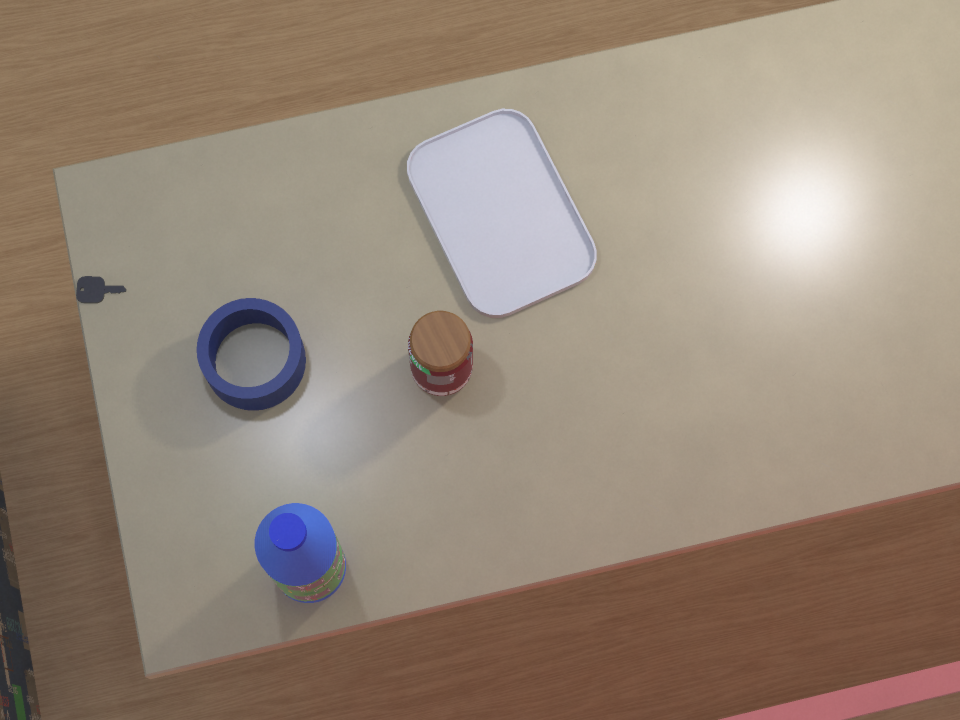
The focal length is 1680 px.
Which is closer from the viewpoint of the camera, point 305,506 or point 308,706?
point 305,506

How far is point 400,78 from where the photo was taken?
243.2 centimetres

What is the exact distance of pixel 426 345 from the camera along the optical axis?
152.1 cm

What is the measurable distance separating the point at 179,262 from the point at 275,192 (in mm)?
117

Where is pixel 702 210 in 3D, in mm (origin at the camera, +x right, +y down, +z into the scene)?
(220, -148, 1663)

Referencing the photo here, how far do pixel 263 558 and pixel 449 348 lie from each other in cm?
25.8

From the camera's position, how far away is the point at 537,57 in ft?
8.012

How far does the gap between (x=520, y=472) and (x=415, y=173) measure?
0.318 m

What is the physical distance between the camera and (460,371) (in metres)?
1.541

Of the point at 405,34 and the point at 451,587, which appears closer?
the point at 451,587

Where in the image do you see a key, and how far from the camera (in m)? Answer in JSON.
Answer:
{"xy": [95, 289], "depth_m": 1.634}

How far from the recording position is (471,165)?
1670 millimetres

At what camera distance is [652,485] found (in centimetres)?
159.1

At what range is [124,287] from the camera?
1635 millimetres

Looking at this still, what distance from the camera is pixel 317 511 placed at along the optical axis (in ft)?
4.708

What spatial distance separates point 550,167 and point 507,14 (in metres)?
0.850

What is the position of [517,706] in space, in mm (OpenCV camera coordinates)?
(49, 454, 2200)
